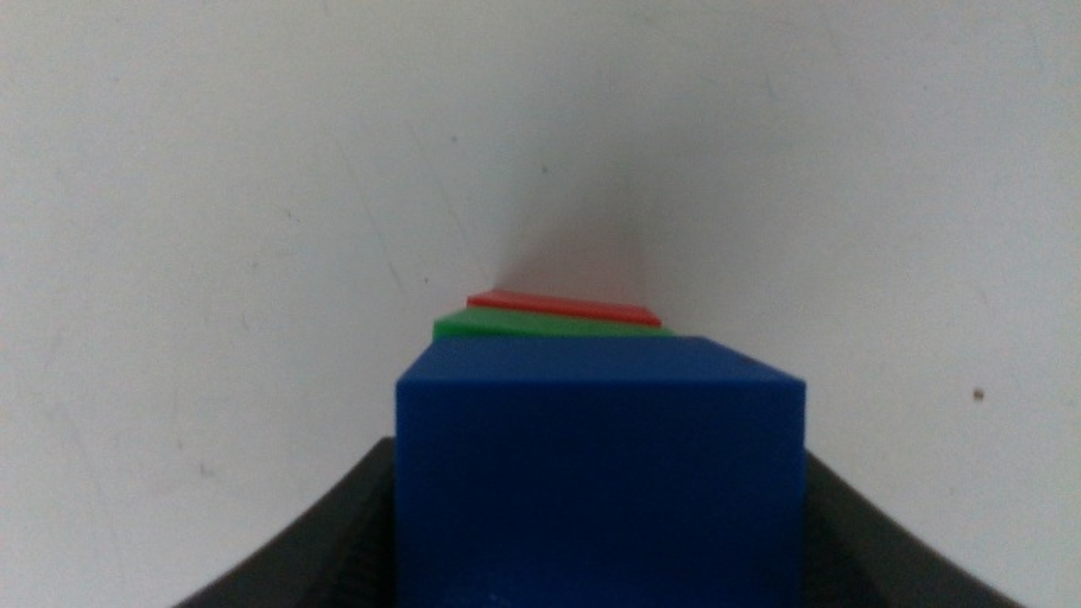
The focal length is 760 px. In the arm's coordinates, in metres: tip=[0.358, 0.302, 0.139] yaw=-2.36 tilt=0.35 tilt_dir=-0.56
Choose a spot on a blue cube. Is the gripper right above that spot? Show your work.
Blue cube: pixel (600, 473)
Spot straight below the gripper: (583, 505)
Gap right in the picture: about 0.002 m
Gap up in the picture: about 0.009 m
Picture right, in the arm's axes = (cos(yaw), sin(yaw)) = (cos(-2.36), sin(-2.36)) = (-0.710, -0.704)
Picture up, in the arm's axes = (-sin(yaw), cos(yaw)) = (0.704, -0.710)
Move = gap right * picture right + gap up * picture up = 0.002 * (-0.710, -0.704) + 0.009 * (0.704, -0.710) = (0.005, -0.008) m
New position = tip + move = (0.358, 0.302) + (0.005, -0.008) = (0.363, 0.294) m
Distance to move = sqrt(0.005^2 + (-0.008)^2) = 0.009 m
Lined up (within 0.02 m)? 0.009 < 0.02, so yes
